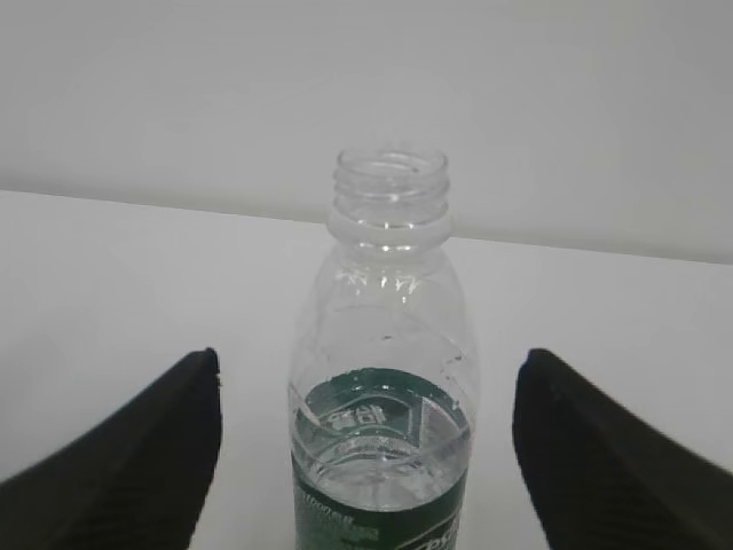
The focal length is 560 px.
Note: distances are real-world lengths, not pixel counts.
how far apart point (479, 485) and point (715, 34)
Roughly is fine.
319 millimeters.

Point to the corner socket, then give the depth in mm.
Not in the image.

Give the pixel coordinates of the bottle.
(385, 288)

